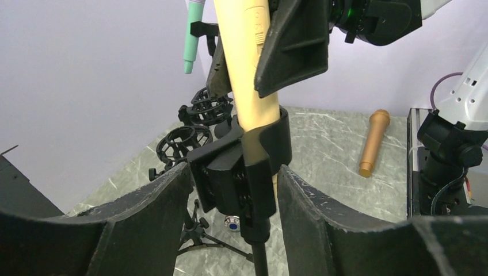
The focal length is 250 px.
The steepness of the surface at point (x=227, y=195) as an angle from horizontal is 79 degrees.
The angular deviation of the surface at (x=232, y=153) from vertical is 81 degrees.
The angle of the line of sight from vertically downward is 55 degrees.
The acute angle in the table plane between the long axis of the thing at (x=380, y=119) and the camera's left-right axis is 56 degrees.
